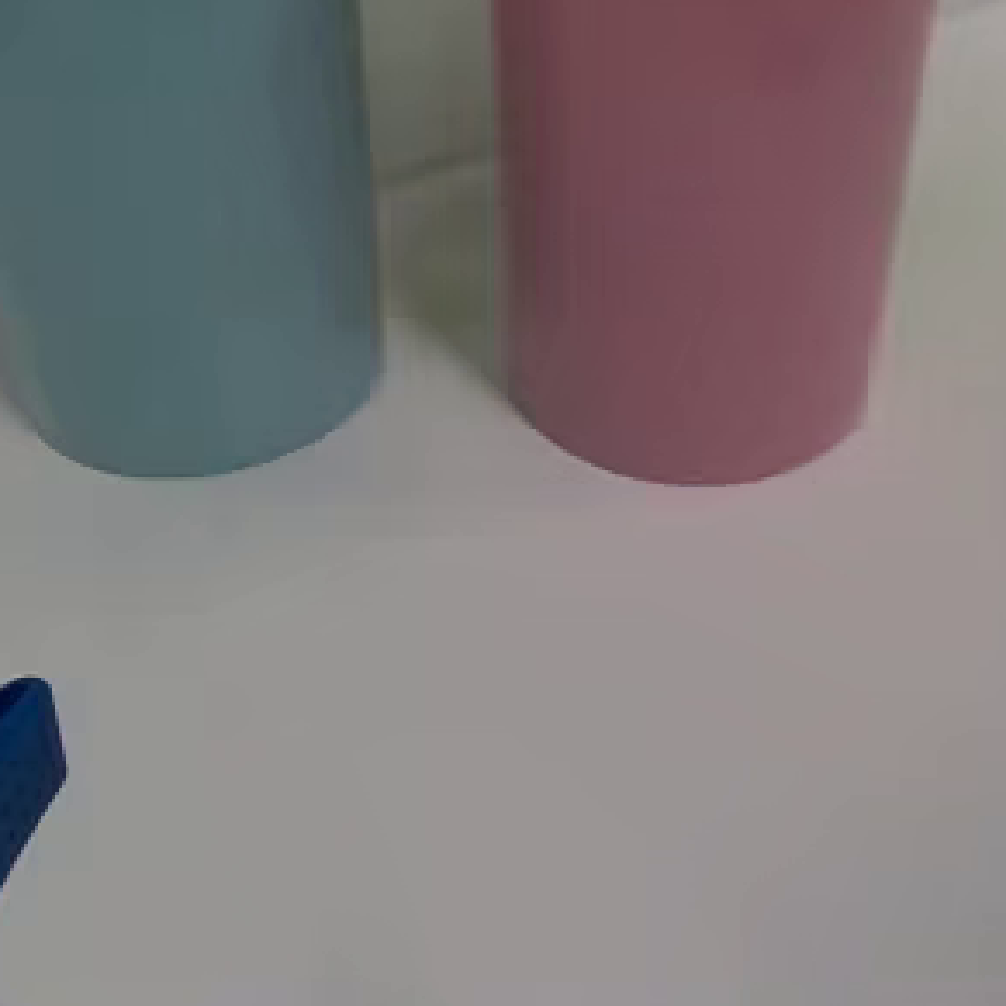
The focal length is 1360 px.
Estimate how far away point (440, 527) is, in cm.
50.3
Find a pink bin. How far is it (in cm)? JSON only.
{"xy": [710, 60], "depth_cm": 41.4}
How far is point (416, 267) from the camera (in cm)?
65.1
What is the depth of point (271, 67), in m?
0.45
